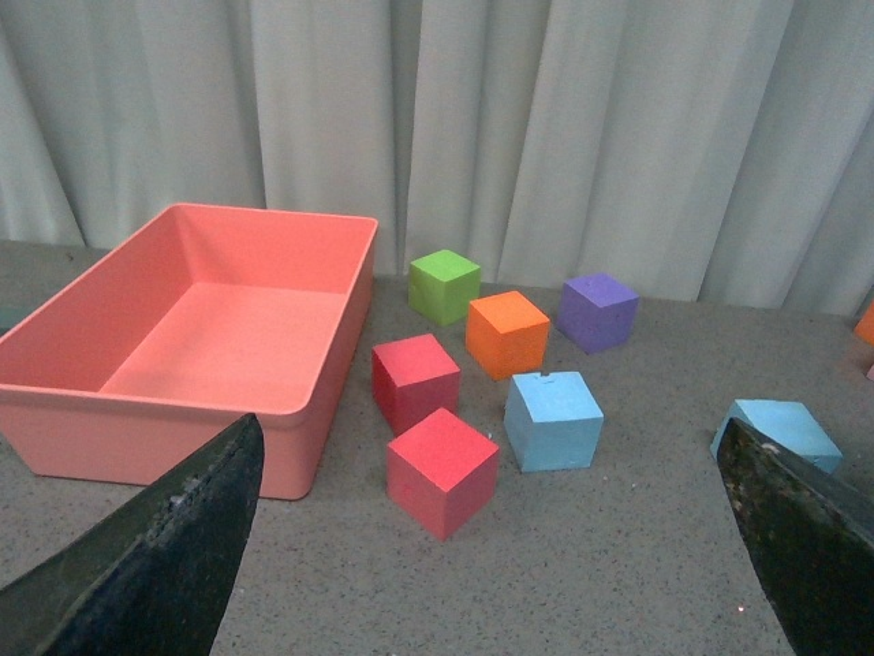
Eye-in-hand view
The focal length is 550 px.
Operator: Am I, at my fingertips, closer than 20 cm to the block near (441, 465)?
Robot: no
